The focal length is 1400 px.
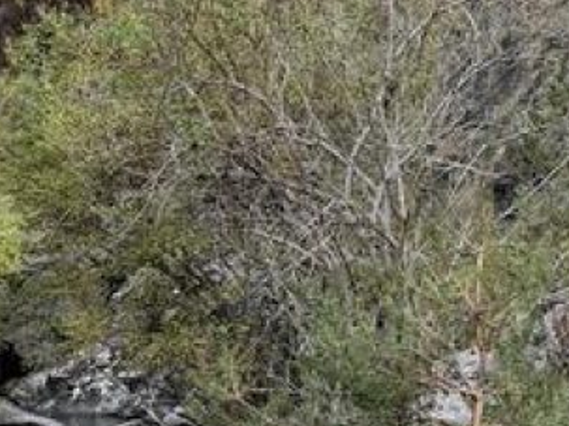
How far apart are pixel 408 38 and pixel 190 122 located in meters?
3.84

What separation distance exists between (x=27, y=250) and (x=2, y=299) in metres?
2.09

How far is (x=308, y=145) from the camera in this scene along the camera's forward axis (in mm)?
10228

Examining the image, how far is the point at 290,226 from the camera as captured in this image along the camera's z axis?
11.9 metres

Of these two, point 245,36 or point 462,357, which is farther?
point 245,36

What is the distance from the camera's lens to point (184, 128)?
13.8 metres

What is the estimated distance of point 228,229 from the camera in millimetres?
14254

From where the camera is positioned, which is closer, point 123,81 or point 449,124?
point 449,124

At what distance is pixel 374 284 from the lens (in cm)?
770

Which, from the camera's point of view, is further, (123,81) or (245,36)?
(123,81)

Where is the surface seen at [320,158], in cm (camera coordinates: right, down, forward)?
(27, -41, 1065)

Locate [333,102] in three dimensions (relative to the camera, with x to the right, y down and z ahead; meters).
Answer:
(0.42, -0.98, 12.41)

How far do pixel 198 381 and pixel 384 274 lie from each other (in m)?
3.64

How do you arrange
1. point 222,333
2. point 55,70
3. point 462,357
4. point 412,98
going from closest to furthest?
point 462,357 → point 412,98 → point 222,333 → point 55,70

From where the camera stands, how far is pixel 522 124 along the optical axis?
41.2 feet

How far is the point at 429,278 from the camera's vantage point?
6.37 metres

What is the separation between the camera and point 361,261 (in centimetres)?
859

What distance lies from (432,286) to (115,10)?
12.1 m

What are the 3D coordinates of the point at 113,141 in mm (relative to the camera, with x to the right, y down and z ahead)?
(-1918, -801, 15588)

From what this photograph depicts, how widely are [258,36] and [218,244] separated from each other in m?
3.13

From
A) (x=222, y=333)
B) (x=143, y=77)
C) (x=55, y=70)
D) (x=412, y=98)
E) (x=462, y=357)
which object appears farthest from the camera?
(x=55, y=70)

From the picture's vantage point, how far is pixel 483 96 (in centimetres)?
1494
